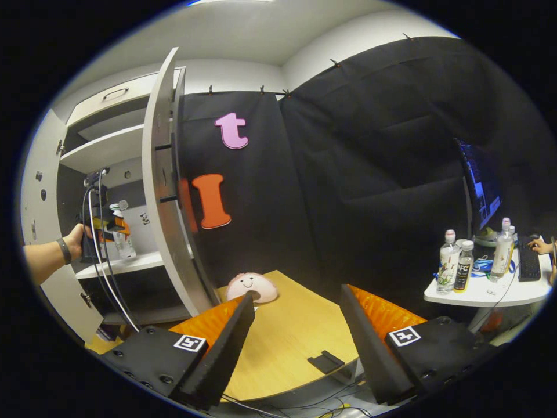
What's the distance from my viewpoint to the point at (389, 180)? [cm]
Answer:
Maybe 74.5 cm.
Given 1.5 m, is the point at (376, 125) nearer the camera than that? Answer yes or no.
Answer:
yes
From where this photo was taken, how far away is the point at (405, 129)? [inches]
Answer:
Roughly 23.6 in.
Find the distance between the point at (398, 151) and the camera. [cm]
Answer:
Roughly 66.0 cm.
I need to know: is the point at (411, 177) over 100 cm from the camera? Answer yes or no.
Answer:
no
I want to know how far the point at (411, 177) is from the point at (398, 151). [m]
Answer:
I get 0.140 m.
